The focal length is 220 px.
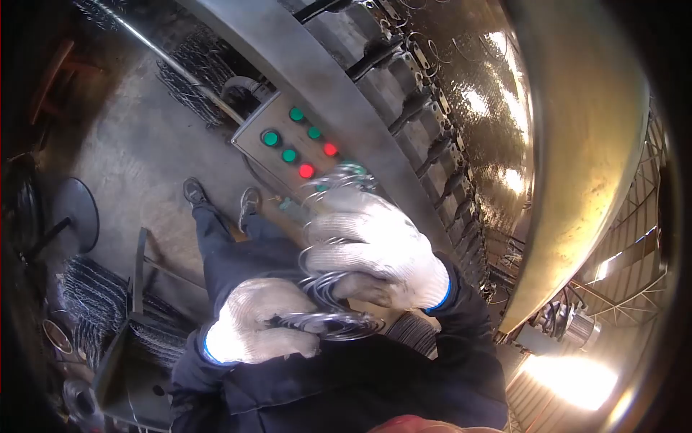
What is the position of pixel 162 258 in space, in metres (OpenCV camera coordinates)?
(-0.990, 0.235, 0.959)

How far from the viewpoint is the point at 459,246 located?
0.46 metres

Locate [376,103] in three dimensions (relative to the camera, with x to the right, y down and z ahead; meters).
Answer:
(0.044, -0.125, 0.217)

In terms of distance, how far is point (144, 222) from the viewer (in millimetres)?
824

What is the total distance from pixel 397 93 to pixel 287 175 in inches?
9.49

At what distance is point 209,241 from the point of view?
0.69 meters

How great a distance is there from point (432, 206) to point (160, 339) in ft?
3.27

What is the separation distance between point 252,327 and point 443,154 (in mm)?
335

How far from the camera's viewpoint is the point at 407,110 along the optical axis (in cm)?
24.2

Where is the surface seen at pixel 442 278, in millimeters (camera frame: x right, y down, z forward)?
(116, 68, 217)

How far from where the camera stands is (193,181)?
0.92m

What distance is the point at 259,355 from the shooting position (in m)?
0.16

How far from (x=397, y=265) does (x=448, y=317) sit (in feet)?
0.66

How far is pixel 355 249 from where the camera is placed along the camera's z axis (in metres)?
0.18

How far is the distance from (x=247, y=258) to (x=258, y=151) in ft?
1.20

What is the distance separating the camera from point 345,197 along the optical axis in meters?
0.21

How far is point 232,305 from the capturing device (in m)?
0.17
